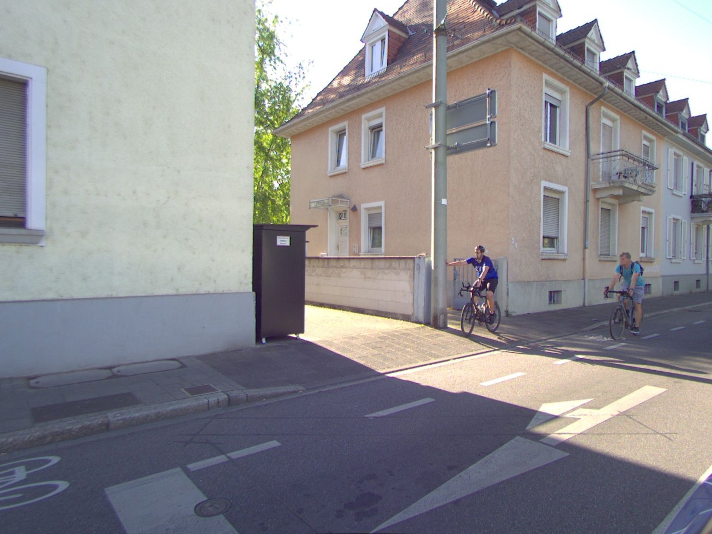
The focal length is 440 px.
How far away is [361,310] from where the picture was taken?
1157 centimetres

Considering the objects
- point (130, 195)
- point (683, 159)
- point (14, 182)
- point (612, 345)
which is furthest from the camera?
point (683, 159)

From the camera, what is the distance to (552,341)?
866cm

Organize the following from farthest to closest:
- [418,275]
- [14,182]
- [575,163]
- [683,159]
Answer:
[683,159], [575,163], [418,275], [14,182]

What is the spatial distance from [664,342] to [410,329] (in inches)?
196

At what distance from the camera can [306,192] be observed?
20.0 metres

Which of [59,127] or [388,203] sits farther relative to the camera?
[388,203]

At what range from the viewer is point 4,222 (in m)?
5.38

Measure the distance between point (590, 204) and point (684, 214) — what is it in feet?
36.1

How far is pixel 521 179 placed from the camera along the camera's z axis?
1236 centimetres

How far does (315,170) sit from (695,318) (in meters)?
14.5

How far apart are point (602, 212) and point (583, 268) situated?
7.94 feet

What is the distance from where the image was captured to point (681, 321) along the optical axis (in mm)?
11863

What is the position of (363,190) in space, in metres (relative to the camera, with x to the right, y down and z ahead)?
(0.29, -2.83, 16.82)

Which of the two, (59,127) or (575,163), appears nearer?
(59,127)

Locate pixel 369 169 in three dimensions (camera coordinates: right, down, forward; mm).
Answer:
(500, -3520, 16572)

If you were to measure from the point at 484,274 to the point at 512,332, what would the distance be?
1444mm

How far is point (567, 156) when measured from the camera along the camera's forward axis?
13.9m

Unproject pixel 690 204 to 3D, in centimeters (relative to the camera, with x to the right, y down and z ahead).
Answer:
(1733, -311, 2259)

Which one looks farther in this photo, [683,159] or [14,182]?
[683,159]

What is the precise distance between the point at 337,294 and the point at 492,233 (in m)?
4.69

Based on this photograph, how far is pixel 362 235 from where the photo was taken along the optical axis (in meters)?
16.9

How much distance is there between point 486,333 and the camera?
9.09 meters
